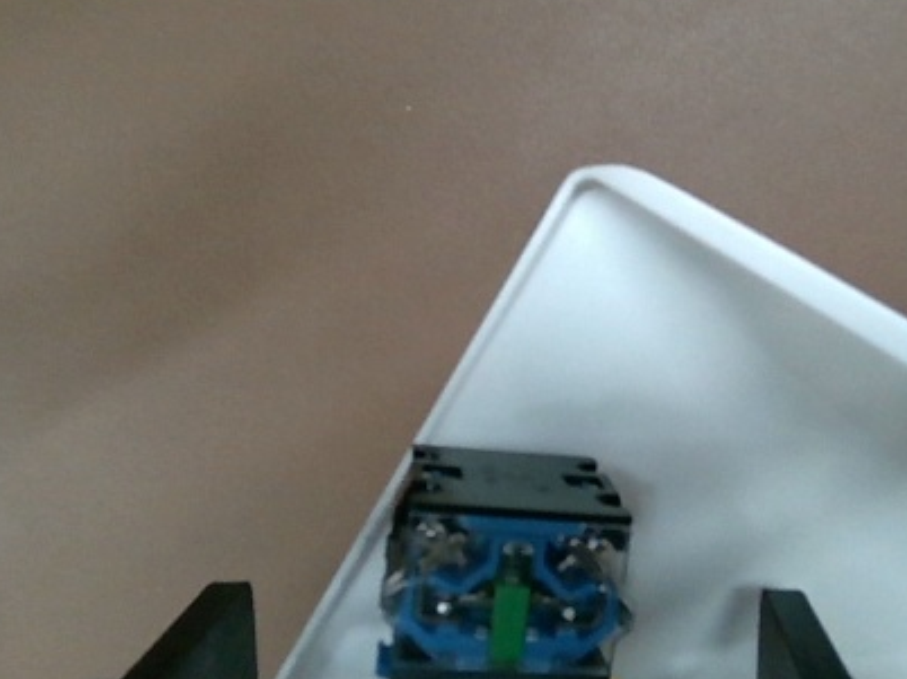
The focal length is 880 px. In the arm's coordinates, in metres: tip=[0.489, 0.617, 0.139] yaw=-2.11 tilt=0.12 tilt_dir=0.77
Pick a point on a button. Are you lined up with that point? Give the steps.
Button: at (508, 619)
Going straight down, the gripper lands at: (519, 599)
Offset right in the picture ≈ -0.002 m
Offset up in the picture ≈ -0.005 m
Picture right, in the arm's axes = (cos(yaw), sin(yaw)) = (cos(-2.11), sin(-2.11)) = (-0.513, -0.858)
Picture up, in the arm's axes = (-sin(yaw), cos(yaw)) = (0.858, -0.513)
Move = offset right × picture right + offset up × picture up = -0.002 × (-0.513, -0.858) + (-0.005) × (0.858, -0.513) = (-0.003, 0.004) m
Goal = tip + move = (0.489, 0.617) + (-0.003, 0.004) = (0.486, 0.621) m
Distance to move = √((-0.003)² + 0.004²) = 0.005 m
Lined up (within 0.02 m)? 0.005 < 0.02, so yes
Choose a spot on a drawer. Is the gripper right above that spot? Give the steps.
Drawer: at (858, 497)
Going straight down, the gripper lands at: (519, 599)
Offset right in the picture ≈ 0.073 m
Offset up in the picture ≈ 0.009 m
Picture right, in the arm's axes = (cos(yaw), sin(yaw)) = (cos(-2.11), sin(-2.11)) = (-0.513, -0.858)
Picture up, in the arm's axes = (-sin(yaw), cos(yaw)) = (0.858, -0.513)
Move = offset right × picture right + offset up × picture up = 0.073 × (-0.513, -0.858) + 0.009 × (0.858, -0.513) = (-0.030, -0.067) m
Goal = tip + move = (0.489, 0.617) + (-0.030, -0.067) = (0.459, 0.550) m
Distance to move = √((-0.030)² + (-0.067)²) = 0.073 m
Lined up (within 0.02 m)? 0.073 ≥ 0.02, so no
